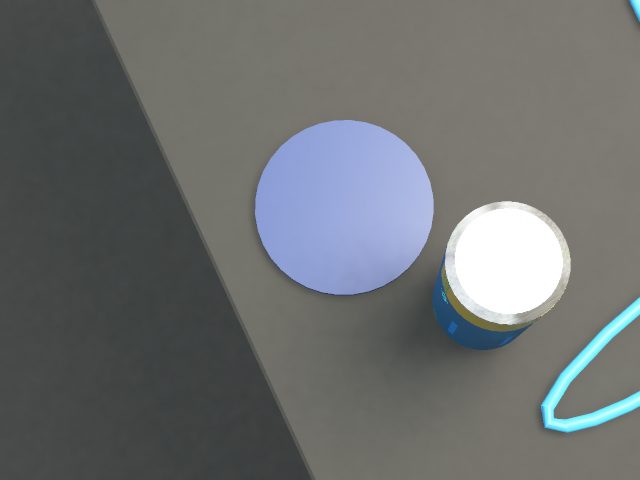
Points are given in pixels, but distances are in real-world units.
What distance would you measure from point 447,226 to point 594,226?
79mm

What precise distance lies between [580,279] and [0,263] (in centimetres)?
84.6

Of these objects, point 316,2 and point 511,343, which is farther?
point 316,2

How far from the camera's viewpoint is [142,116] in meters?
1.306

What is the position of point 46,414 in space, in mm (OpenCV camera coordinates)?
(-304, 194, 1249)

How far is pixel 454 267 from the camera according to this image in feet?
1.558

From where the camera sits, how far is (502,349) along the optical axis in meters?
0.600

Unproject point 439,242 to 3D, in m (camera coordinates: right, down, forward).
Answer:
(0.065, 0.001, 0.612)

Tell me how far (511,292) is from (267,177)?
193 mm

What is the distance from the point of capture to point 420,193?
0.614 m

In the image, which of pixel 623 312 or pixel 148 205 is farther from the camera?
pixel 148 205

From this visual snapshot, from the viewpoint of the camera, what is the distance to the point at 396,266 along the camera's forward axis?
0.607m

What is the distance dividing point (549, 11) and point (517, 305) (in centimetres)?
23.0

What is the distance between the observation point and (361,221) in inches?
24.12

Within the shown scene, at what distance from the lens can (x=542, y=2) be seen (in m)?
0.634

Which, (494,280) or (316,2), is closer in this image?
(494,280)

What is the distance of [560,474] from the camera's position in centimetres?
58.6
